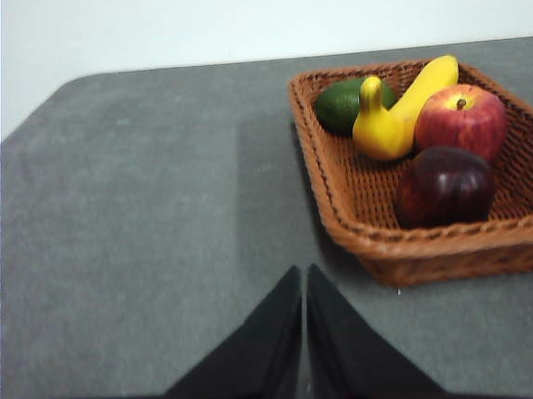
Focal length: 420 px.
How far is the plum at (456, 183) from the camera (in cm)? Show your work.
Physical size ≈ 6.7 cm
Edge pixels: (393, 192), (493, 179)
Apparent size = √((493 − 393)² + (192 − 179)²) = 101 px
Distance from the camera = focal length × physical size ÷ apparent size = 420 × 6.7 ÷ 101 = 27.9 cm
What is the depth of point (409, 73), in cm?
46.4
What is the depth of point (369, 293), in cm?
27.3
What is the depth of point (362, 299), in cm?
26.9
